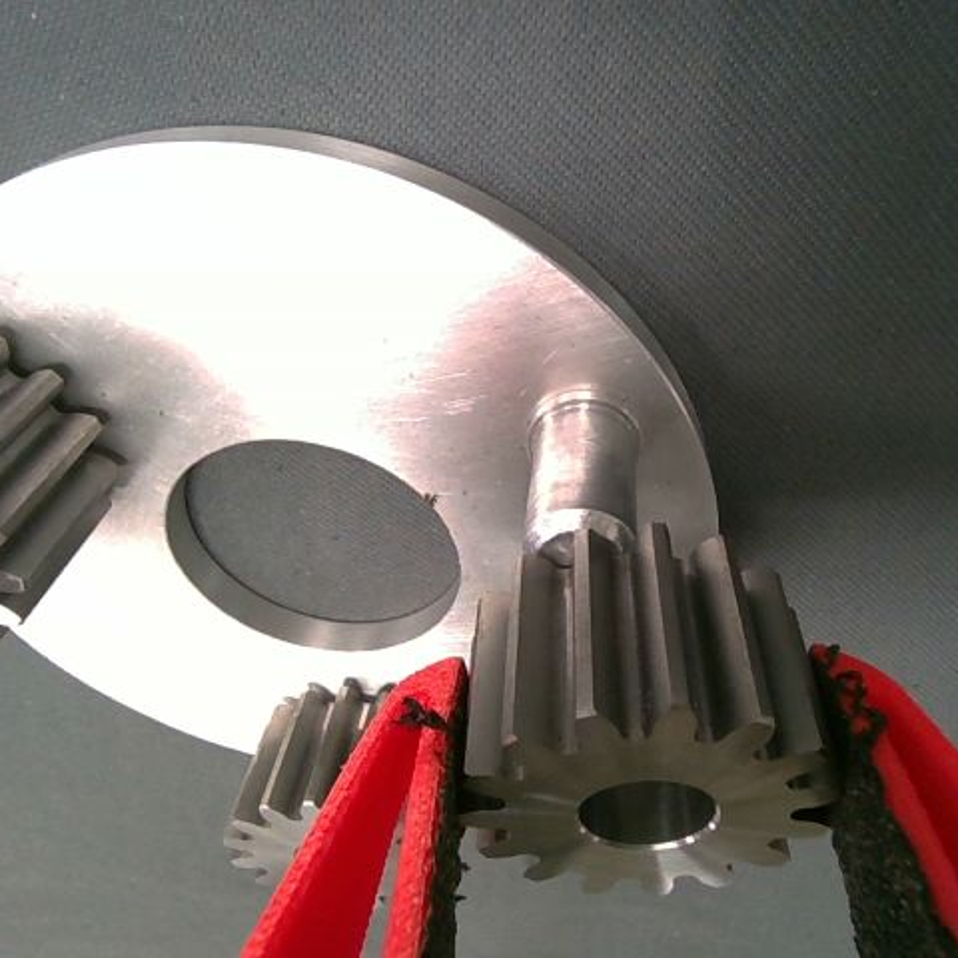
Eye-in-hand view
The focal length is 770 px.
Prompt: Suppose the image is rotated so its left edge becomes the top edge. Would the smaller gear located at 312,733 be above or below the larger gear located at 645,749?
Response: above

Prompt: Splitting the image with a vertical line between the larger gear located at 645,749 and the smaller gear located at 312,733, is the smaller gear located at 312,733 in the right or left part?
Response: left

